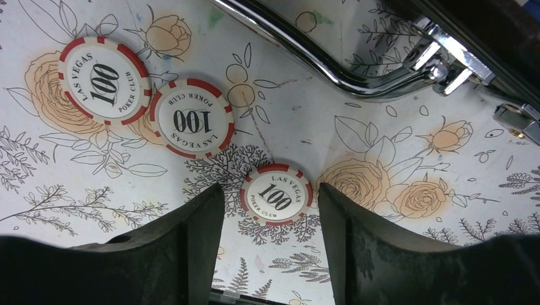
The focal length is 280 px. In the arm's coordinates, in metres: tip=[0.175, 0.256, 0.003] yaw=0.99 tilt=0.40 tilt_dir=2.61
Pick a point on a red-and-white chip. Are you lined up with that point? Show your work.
Red-and-white chip: pixel (276, 190)
Where the gripper would land: (271, 188)
Error right in the picture: about 0.002 m
Error up in the picture: about -0.002 m
Picture right, in the arm's axes = (cos(yaw), sin(yaw)) = (cos(0.99), sin(0.99)) = (0.549, 0.836)
Picture up, in the arm's axes = (-sin(yaw), cos(yaw)) = (-0.836, 0.549)
Move = error right * picture right + error up * picture up = 0.002 * (0.549, 0.836) + (-0.002) * (-0.836, 0.549) = (0.003, 0.001) m
New position = tip + move = (0.175, 0.256) + (0.003, 0.001) = (0.178, 0.257) m
Length of the move = sqrt(0.003^2 + 0.001^2) = 0.003 m
Lined up (within 0.02 m)? 0.003 < 0.02, so yes
